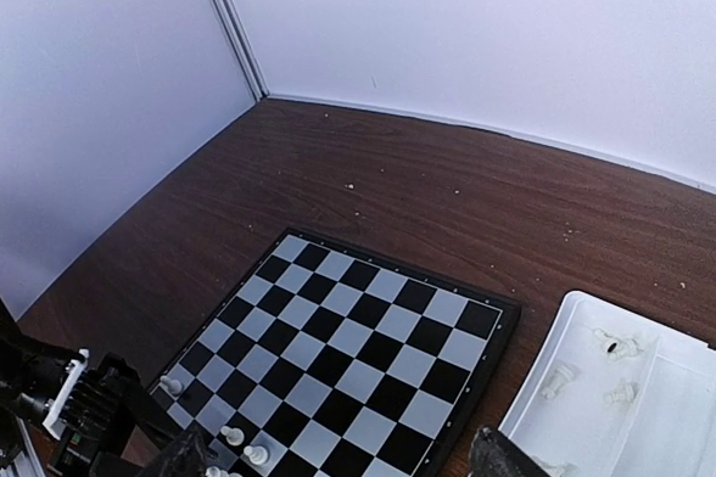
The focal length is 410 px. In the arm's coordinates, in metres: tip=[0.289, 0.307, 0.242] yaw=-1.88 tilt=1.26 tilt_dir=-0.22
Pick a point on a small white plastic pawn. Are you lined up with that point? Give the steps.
Small white plastic pawn: at (563, 375)
Where the gripper would land if lowered vertically: below the picture
Error right in the picture ≈ 0.125 m
Error up in the picture ≈ 0.098 m
Picture right, in the arm's axes = (cos(yaw), sin(yaw)) = (cos(-1.88), sin(-1.88)) = (-0.304, -0.953)
Picture up, in the arm's axes = (-sin(yaw), cos(yaw)) = (0.953, -0.304)
Move = error right × picture right + error up × picture up = 0.125 × (-0.304, -0.953) + 0.098 × (0.953, -0.304) = (0.055, -0.149) m
Goal = tip + move = (0.289, 0.307) + (0.055, -0.149) = (0.344, 0.158) m
Distance to move = √(0.055² + (-0.149)²) = 0.159 m
Lined up (within 0.02 m)? 0.159 ≥ 0.02, so no
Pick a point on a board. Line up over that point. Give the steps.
Board: at (348, 359)
Where the gripper would land if lowered vertically: below the picture
Error right in the picture ≈ -0.048 m
Error up in the picture ≈ 0.151 m
Picture right, in the arm's axes = (cos(yaw), sin(yaw)) = (cos(-1.88), sin(-1.88)) = (-0.304, -0.953)
Picture up, in the arm's axes = (-sin(yaw), cos(yaw)) = (0.953, -0.304)
Move = error right × picture right + error up × picture up = -0.048 × (-0.304, -0.953) + 0.151 × (0.953, -0.304) = (0.158, 0.000) m
Goal = tip + move = (0.289, 0.307) + (0.158, 0.000) = (0.447, 0.307) m
Distance to move = √(0.158² + 0.000²) = 0.158 m
Lined up before moving (within 0.02 m)? 0.158 ≥ 0.02, so no
